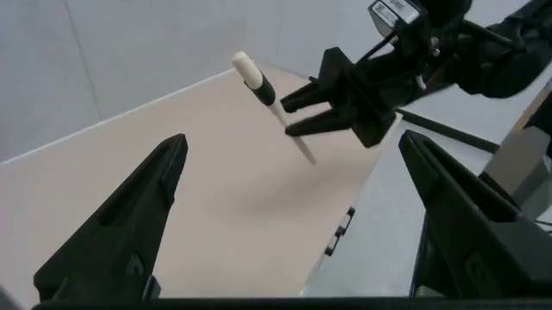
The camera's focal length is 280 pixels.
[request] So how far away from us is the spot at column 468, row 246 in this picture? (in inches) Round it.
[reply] 3in
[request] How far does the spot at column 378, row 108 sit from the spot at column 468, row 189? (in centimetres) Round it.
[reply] 23cm
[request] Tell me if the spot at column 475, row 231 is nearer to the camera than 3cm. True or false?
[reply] false
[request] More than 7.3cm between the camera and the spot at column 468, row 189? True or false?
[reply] true
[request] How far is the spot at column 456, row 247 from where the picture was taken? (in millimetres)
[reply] 90mm
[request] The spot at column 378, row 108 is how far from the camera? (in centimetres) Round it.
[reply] 30cm
